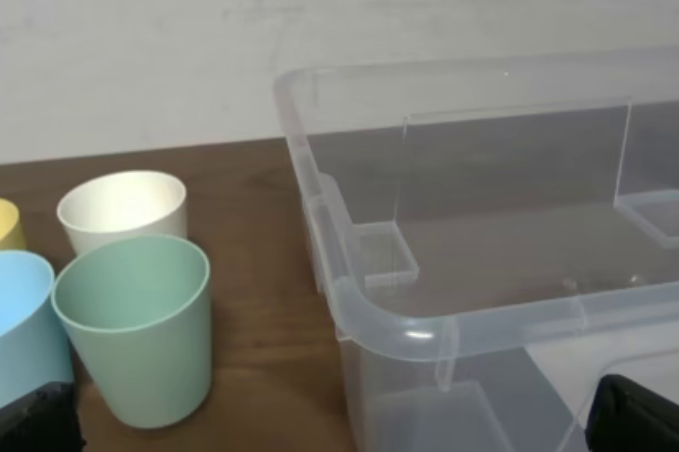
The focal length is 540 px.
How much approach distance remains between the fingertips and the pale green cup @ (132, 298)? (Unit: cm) Around 18.7 centimeters.
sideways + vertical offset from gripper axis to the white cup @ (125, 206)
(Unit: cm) 13.5 centimeters to the left / 8.1 centimeters down.
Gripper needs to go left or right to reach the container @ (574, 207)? Right.
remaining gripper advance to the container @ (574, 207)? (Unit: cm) Around 35.3 centimeters.
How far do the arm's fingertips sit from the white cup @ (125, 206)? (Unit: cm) Around 30.4 centimeters.
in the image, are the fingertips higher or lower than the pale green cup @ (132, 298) Lower.
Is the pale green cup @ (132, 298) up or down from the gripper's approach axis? Down.
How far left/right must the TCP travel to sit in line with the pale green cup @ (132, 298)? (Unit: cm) 11.1 centimeters to the left.
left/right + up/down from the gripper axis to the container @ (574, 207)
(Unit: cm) 21.9 centimeters to the right / 12.5 centimeters down.
